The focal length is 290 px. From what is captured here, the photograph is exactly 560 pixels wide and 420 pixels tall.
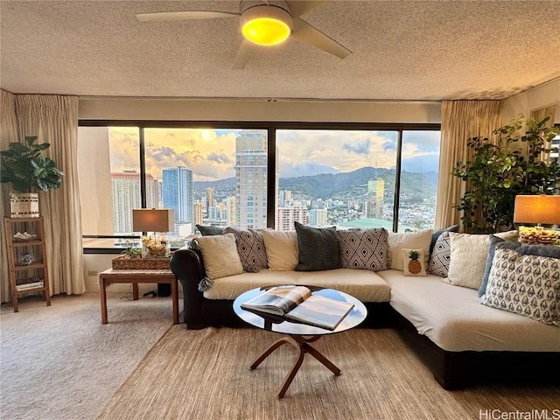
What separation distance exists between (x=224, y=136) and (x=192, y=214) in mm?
1169

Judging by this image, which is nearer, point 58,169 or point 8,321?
point 8,321

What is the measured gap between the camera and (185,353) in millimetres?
2367

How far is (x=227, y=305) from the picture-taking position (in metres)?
2.80

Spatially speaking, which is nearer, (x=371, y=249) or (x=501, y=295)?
(x=501, y=295)

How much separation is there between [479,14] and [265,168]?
2632mm

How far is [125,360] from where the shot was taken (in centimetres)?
226

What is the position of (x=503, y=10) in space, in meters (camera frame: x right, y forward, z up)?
(1.41, 1.81, 1.26)

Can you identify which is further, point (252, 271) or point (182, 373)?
point (252, 271)

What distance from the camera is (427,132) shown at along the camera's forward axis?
388 cm

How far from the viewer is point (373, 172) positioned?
3.96 m

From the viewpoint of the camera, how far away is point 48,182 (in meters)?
3.27

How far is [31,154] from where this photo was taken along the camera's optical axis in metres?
3.28

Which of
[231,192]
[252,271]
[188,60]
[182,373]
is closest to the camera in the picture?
[182,373]

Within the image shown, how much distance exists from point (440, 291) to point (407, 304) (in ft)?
1.10

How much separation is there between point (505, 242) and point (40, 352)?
398 cm

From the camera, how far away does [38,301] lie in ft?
11.4

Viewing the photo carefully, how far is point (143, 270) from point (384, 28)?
3074 millimetres

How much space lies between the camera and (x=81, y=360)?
226cm

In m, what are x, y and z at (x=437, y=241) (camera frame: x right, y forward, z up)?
(1.72, 3.15, -0.35)

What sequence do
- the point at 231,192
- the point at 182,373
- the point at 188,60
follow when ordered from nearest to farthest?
the point at 182,373 → the point at 188,60 → the point at 231,192

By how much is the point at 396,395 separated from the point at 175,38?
3.00 m

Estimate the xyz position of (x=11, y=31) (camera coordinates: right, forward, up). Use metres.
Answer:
(-1.95, 2.09, 1.30)
